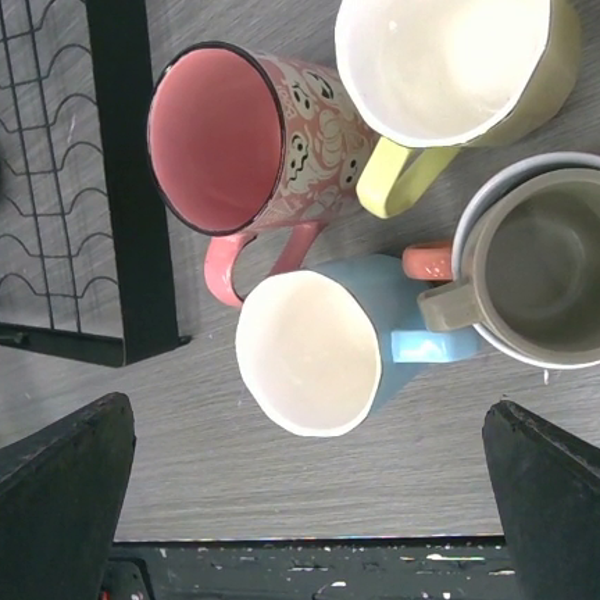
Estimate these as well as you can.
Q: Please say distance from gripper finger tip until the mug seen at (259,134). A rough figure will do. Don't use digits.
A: Twenty-three centimetres.
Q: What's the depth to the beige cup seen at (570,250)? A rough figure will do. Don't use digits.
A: Twenty-four centimetres.
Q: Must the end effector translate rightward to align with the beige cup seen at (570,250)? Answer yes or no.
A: Yes.
